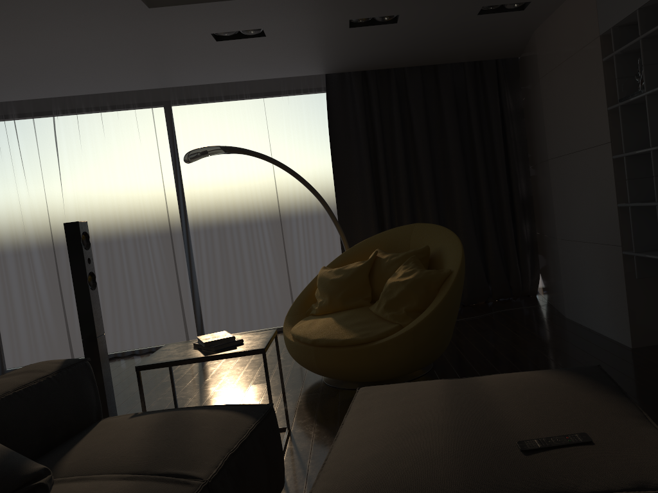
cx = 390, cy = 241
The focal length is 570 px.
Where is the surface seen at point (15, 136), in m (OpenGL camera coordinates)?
(-3.61, 1.00, -5.43)

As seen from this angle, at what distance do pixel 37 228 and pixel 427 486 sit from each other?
5362 millimetres

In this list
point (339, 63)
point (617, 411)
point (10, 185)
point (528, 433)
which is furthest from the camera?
point (10, 185)

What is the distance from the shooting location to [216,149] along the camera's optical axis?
13.9ft

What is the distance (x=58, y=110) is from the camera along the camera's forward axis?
5460 mm

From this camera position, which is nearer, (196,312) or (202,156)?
(202,156)

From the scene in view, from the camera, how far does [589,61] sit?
153 inches

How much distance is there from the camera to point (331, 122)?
558cm

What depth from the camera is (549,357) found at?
386 cm

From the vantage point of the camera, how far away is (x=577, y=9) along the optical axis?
398 centimetres

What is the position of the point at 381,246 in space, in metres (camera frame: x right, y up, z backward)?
(-0.08, -0.05, -4.52)

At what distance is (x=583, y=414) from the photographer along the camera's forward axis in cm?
178

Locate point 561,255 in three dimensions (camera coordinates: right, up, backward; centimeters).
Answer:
(147, -12, -488)

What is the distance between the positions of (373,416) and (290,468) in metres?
0.85

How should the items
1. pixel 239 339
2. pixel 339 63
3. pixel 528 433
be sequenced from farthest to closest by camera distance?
pixel 339 63 > pixel 239 339 > pixel 528 433

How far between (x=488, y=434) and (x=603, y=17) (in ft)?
9.83

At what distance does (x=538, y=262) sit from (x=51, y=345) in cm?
499

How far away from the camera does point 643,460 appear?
1489 mm

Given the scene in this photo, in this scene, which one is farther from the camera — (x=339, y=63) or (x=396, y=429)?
(x=339, y=63)

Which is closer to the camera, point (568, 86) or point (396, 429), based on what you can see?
point (396, 429)

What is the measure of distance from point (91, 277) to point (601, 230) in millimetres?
3263

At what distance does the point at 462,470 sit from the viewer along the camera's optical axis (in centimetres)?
153

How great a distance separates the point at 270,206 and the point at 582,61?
131 inches
